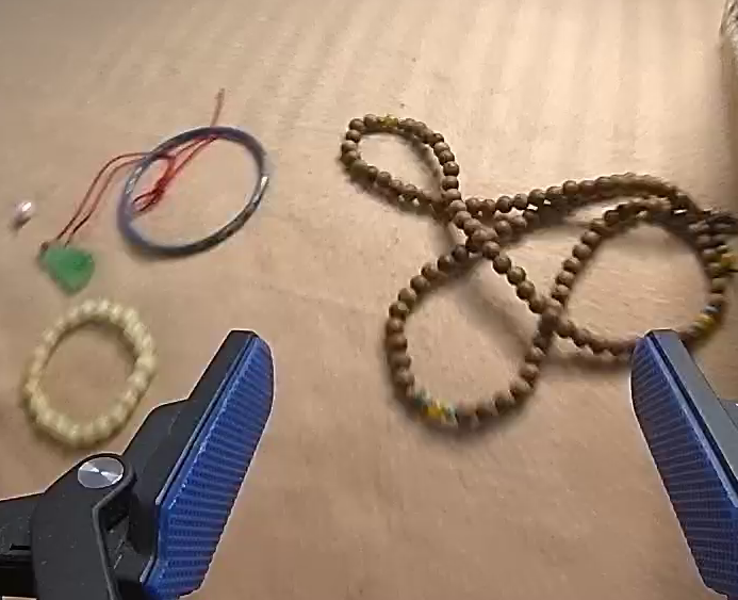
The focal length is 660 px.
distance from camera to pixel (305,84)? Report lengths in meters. 0.302 m
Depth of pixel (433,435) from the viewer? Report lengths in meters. 0.209 m
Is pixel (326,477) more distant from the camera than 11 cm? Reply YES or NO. YES
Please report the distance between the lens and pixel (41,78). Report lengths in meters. 0.341 m
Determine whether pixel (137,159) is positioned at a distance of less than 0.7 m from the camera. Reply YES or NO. YES
